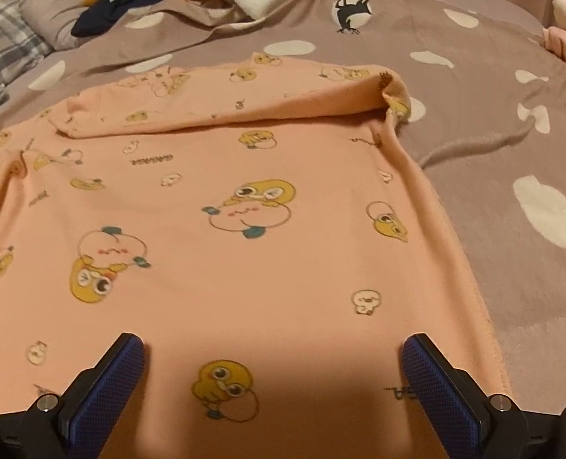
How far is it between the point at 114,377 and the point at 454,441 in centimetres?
10.2

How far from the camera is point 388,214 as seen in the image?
0.153m

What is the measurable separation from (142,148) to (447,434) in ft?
0.768

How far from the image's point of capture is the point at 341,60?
1.070ft

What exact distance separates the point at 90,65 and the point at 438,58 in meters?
0.495

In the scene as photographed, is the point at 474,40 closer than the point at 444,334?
No

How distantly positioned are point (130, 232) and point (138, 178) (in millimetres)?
50

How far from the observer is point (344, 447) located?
0.284ft

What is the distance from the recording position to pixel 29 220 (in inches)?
6.40

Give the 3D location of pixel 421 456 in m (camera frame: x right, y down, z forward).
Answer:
(0.049, 0.079, 0.082)

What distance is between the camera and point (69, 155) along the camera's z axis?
21.4 cm

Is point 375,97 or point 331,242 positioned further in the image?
point 375,97

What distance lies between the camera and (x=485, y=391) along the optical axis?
94 mm

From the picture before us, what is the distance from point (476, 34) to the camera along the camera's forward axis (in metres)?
0.377

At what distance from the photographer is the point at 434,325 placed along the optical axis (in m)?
0.117

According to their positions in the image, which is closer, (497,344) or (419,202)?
(497,344)

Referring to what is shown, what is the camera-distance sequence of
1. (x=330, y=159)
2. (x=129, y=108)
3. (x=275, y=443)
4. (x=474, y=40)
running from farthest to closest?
(x=474, y=40) → (x=129, y=108) → (x=330, y=159) → (x=275, y=443)

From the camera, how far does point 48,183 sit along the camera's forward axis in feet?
0.577

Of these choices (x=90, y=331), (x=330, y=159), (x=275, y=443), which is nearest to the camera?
(x=275, y=443)

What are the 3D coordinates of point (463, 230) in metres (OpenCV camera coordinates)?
(0.100, -0.001, 0.155)

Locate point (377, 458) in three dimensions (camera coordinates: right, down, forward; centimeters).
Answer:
(3.3, 7.7, 8.3)

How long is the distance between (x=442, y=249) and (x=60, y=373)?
0.183 metres

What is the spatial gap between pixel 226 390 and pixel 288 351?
0.027 metres
